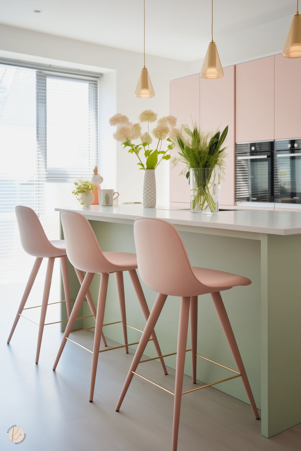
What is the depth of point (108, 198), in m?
3.22
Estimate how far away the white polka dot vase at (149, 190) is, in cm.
297.5
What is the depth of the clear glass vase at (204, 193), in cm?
241.0
